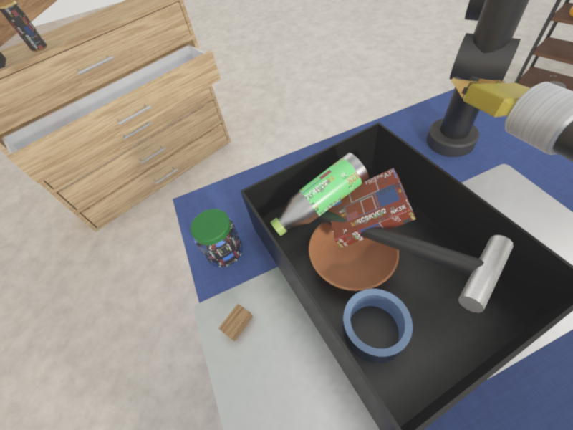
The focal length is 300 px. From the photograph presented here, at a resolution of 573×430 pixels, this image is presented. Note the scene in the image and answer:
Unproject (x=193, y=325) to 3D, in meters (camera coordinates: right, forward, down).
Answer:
(-0.358, 1.153, 0.421)

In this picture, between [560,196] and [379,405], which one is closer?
[379,405]

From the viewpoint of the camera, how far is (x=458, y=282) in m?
0.499

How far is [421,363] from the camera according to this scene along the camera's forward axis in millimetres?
435

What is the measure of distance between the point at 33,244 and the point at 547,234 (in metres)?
1.969

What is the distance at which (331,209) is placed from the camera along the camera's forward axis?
53.2 cm

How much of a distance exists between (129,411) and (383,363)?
978mm

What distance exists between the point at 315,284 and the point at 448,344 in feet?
0.710

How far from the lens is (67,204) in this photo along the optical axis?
1.322 m

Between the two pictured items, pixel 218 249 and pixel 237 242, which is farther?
pixel 237 242

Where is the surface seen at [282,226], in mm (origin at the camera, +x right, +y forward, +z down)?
(-7, 507, 20)

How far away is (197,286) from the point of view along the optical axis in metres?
0.555

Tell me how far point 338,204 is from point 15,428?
52.79 inches

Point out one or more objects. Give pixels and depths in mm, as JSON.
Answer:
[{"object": "block", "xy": [236, 322], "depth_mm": 484}, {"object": "box", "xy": [372, 208], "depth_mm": 484}, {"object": "bowl", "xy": [351, 261], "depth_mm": 539}, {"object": "bottle", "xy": [321, 193], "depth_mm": 493}]

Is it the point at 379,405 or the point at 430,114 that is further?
the point at 430,114

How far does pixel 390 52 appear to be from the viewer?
2.149 metres

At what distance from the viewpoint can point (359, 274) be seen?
1.717 ft

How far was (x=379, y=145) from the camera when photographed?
608mm
